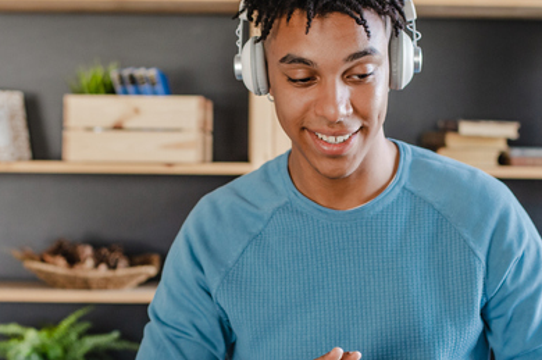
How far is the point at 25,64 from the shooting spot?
108 inches

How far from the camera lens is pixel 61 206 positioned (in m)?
2.74

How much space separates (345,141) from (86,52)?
164cm

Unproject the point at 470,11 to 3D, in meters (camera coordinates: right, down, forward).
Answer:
(0.59, -0.50, 2.62)

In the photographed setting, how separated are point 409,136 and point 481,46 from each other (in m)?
0.37

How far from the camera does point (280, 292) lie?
132 cm

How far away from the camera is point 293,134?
1.35m

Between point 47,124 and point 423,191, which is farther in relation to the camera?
point 47,124

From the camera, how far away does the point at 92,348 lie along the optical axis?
2579 millimetres

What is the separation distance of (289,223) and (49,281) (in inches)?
50.9

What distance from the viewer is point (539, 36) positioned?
2830 mm

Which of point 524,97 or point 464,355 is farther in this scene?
point 524,97

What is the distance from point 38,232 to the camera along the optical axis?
2.73m

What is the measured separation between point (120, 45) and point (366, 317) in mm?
1715

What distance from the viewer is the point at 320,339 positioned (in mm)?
1290

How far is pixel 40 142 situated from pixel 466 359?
1820 mm

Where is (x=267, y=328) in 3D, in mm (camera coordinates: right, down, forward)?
(-5, 228, 1306)

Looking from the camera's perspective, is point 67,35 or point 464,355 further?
point 67,35

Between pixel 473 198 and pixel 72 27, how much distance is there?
1753mm

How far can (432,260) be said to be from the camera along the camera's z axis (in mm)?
1324

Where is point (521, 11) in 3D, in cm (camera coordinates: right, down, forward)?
(74, -49, 261)
